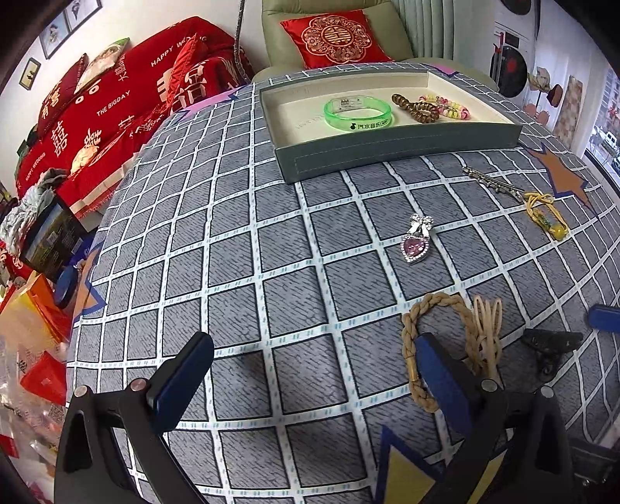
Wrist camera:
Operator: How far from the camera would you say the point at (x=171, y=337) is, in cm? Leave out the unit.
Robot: 13.4
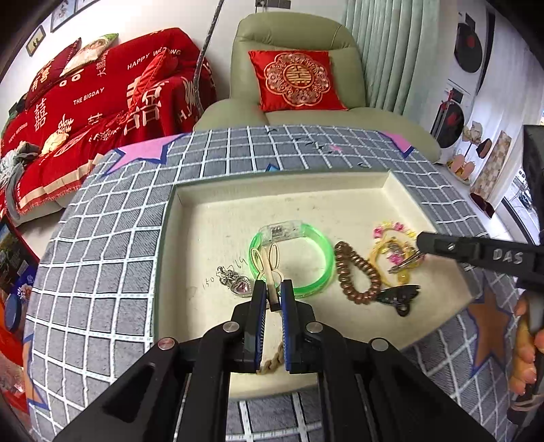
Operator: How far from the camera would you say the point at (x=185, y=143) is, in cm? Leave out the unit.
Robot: 35.6
